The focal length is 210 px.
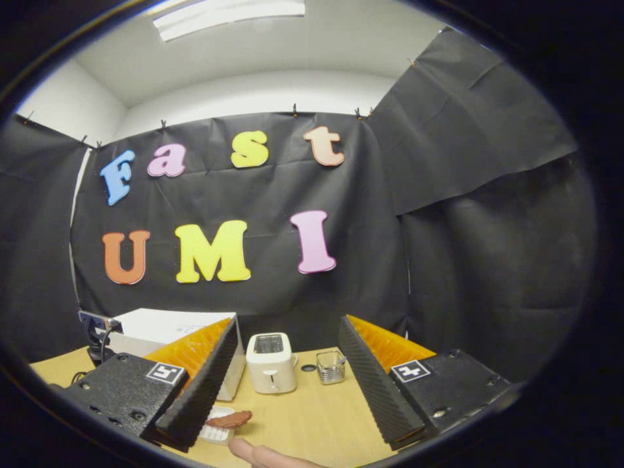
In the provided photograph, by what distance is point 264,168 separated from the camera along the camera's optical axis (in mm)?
1001

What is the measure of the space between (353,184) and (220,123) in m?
0.88

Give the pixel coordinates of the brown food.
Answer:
[229,419]

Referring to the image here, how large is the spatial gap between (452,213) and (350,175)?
1.827 ft

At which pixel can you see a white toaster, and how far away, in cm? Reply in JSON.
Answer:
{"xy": [270, 362], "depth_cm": 46.3}

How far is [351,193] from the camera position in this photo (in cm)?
103.5

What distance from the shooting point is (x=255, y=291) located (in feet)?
2.88

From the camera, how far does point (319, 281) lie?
941 mm

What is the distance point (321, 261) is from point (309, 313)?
282 millimetres

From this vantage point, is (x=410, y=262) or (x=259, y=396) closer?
(x=259, y=396)

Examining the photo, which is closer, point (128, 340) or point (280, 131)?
point (128, 340)

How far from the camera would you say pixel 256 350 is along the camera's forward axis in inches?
20.74

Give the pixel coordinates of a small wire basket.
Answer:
[331, 367]

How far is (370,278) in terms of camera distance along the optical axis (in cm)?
97.5

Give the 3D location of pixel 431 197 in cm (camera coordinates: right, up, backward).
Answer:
(53.0, 18.0, -79.4)

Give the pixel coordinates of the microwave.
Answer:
(167,331)

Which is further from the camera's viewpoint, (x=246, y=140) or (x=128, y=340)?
(x=246, y=140)

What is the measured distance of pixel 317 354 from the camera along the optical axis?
0.61 meters

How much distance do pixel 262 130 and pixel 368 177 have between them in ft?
2.18

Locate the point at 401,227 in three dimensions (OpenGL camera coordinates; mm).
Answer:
(476, 38, -1037)

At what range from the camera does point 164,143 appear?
882 millimetres
